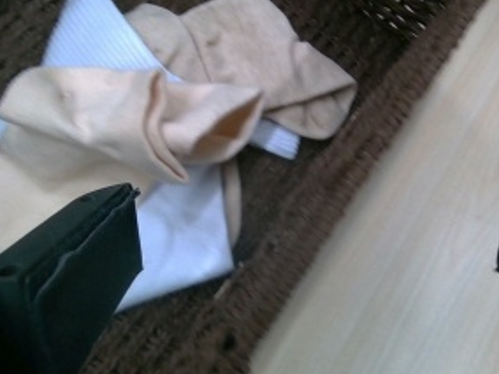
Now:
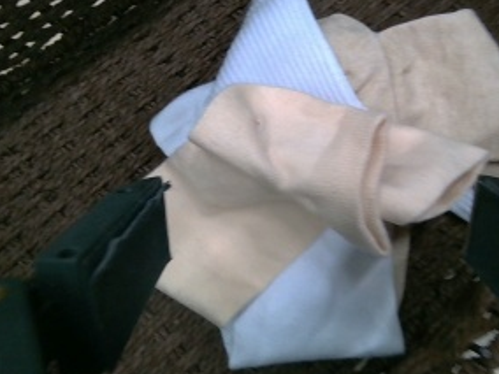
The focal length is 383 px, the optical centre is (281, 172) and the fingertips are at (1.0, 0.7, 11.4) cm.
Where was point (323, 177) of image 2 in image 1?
[114, 125]
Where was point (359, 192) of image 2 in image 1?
[141, 130]
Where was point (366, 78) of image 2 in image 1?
[172, 52]
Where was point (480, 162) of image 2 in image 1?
[257, 98]
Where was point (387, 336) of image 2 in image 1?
[219, 257]
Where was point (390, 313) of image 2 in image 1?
[222, 240]
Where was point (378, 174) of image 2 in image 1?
[159, 115]
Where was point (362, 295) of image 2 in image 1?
[197, 230]
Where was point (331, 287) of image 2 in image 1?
[168, 229]
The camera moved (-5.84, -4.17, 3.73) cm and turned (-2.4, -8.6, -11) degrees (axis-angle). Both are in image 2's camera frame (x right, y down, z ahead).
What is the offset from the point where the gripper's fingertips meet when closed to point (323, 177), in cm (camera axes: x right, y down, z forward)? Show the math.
Same point in image 1: (114, 125)
Lens distortion: small
Without the rotation = (114, 125) rotated by (2.4, 8.6, 11) degrees = (190, 87)
Disparity in x = 190 - 323 = -133 px
Pixels from centre = 190 - 281 = -91 px
Depth = (focal length * move right - pixels from centre * move ahead) / disparity = (383 * (-5.84) - (-91) * 3.73) / (-133) = (-2236.72 - (-339.43)) / (-133) = -1897.29 / (-133) = 14.3 cm
Right of the camera = (x - centre x) * depth / focal length = (323 - 281) * 14.3 / 383 = 1.6 cm
Down from the camera = (y - centre y) * depth / focal length = (177 - 172) * 14.3 / 383 = 0.2 cm
From the fingertips = (right, down, depth) - fingertips = (1.6, 0.2, 14.3) - (1.0, 0.7, 11.4) = (0.6, -0.5, 2.9) cm
Between the fingers? no
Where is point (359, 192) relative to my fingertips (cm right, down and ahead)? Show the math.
Same point in image 1: (141, 130)
Lens distortion: small
Without the rotation = (141, 130) rotated by (2.4, 8.6, 11) degrees = (214, 96)
Disparity in x = 214 - 359 = -145 px
Pixels from centre = 214 - 281 = -67 px
Depth = (focal length * move right - pixels from centre * move ahead) / disparity = (383 * (-5.84) - (-67) * 3.73) / (-145) = (-2236.72 - (-249.91)) / (-145) = -1986.81 / (-145) = 13.7 cm
Right of the camera = (x - centre x) * depth / focal length = (359 - 281) * 13.7 / 383 = 2.8 cm
Down from the camera = (y - centre y) * depth / focal length = (192 - 172) * 13.7 / 383 = 0.7 cm
From the fingertips = (right, down, depth) - fingertips = (2.8, 0.7, 13.7) - (1.0, 0.7, 11.4) = (1.8, 0.0, 2.3) cm
Between the fingers? no
